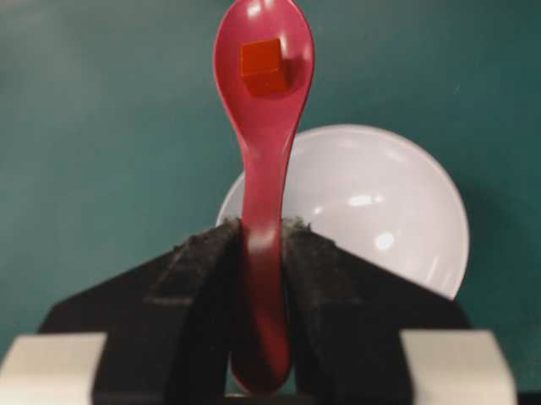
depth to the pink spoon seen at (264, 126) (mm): 166
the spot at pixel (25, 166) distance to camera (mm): 527
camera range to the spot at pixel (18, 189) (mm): 517
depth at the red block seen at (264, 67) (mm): 163
